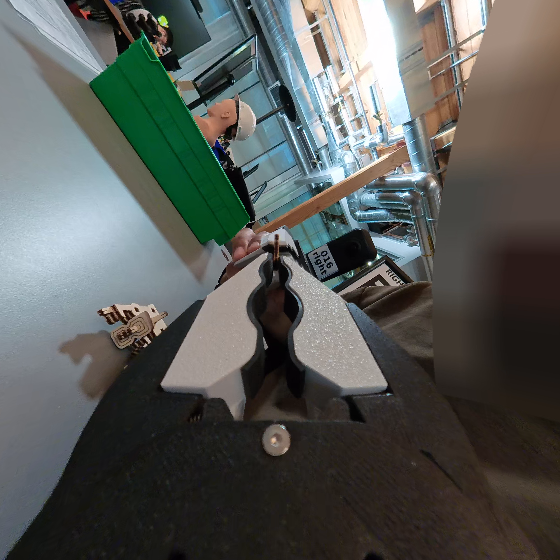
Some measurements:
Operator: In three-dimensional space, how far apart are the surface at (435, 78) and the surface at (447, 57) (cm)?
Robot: 18 cm
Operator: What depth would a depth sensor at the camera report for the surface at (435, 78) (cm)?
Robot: 256 cm
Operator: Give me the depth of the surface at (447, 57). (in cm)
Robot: 240 cm
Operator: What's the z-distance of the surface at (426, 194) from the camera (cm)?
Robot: 234 cm
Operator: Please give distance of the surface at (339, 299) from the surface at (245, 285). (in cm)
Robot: 4 cm
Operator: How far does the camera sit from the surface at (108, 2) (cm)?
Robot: 181 cm
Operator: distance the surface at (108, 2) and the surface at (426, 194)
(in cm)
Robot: 311 cm
